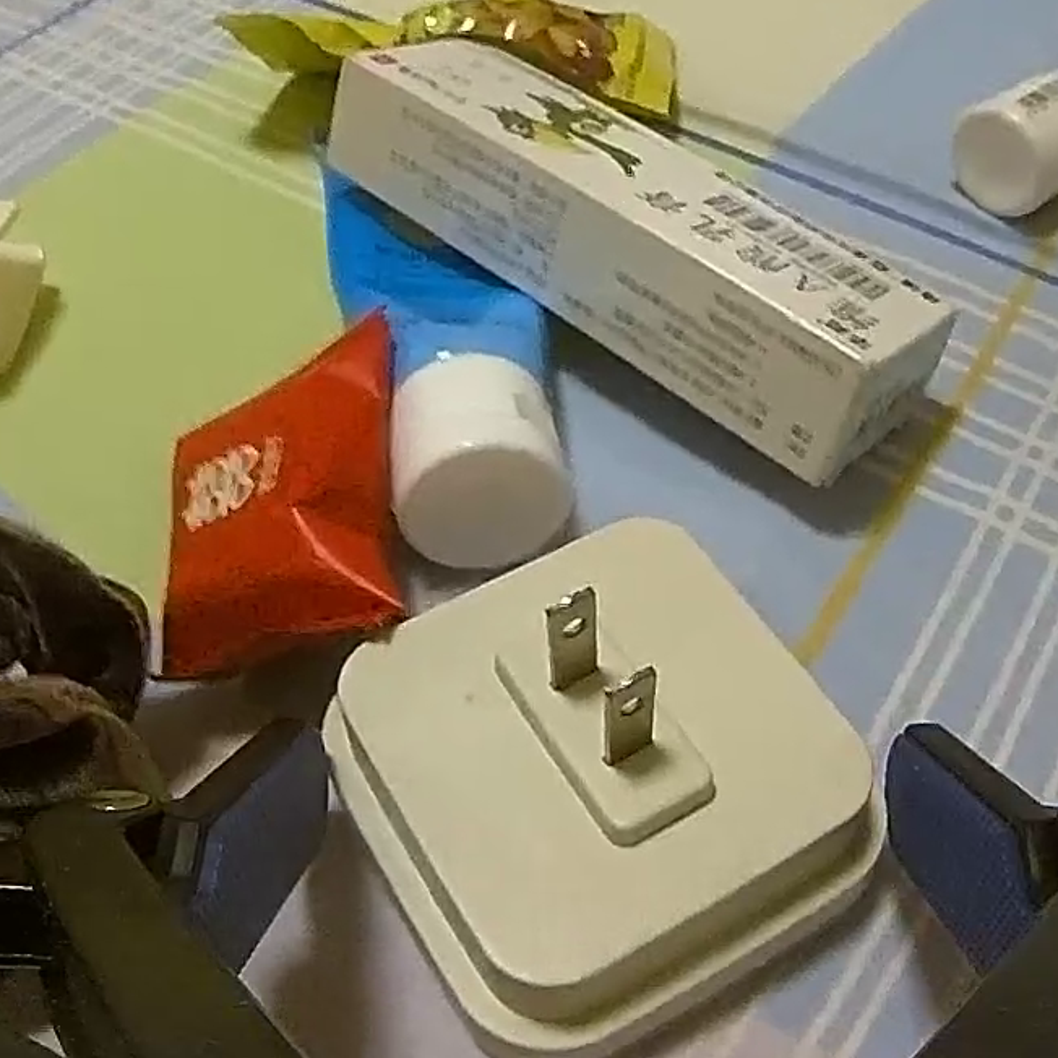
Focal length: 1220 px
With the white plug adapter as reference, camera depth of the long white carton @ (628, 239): farther.
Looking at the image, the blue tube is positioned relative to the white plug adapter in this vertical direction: up.
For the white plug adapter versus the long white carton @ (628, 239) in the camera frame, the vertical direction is down.
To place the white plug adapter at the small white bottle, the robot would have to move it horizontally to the right in the image.
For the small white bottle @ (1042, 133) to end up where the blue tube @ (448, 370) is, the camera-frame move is 0.123 metres left, 0.058 metres down and 0.059 metres back.
